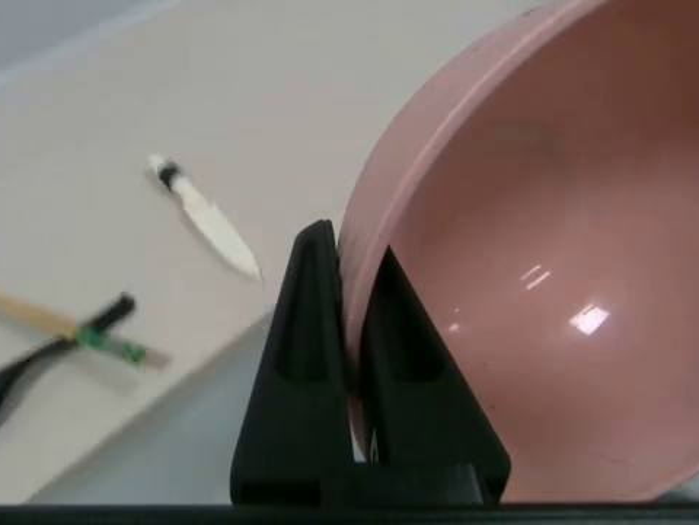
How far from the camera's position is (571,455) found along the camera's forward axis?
154 mm

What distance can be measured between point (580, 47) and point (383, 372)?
0.309 ft

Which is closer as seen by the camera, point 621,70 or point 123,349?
point 621,70

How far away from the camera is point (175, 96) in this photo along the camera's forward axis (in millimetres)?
590

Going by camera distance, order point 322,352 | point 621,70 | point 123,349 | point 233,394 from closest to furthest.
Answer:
point 322,352 < point 621,70 < point 123,349 < point 233,394

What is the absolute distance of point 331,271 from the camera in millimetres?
101

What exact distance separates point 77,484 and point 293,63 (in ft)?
1.73

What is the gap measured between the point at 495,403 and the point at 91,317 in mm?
353

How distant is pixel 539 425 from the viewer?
0.516 feet

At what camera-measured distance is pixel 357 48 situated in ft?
2.08

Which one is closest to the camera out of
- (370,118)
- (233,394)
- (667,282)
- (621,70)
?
(621,70)

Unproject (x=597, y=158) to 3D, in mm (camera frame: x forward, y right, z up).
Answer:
(151, 74, 31)

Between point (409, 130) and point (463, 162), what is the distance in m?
0.05

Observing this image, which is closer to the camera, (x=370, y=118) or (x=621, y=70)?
(x=621, y=70)

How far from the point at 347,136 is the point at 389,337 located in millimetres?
455

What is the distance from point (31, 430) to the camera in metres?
0.33

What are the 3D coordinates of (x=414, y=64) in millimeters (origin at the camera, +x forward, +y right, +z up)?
(600, 78, 242)

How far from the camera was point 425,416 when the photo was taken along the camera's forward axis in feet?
0.24

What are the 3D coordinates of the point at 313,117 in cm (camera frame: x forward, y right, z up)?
(54.3, -4.2, 16.4)

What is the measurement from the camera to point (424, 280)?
5.90 inches

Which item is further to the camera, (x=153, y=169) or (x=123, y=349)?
(x=153, y=169)

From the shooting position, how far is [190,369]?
356 mm

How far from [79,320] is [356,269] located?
37.8cm
